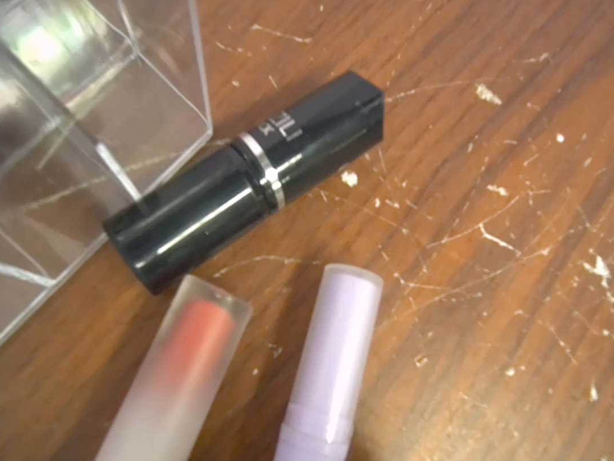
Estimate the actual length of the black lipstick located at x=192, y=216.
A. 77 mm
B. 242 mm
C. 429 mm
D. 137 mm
A. 77 mm
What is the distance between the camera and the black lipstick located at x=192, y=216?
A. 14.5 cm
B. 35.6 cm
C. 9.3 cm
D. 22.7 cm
C. 9.3 cm
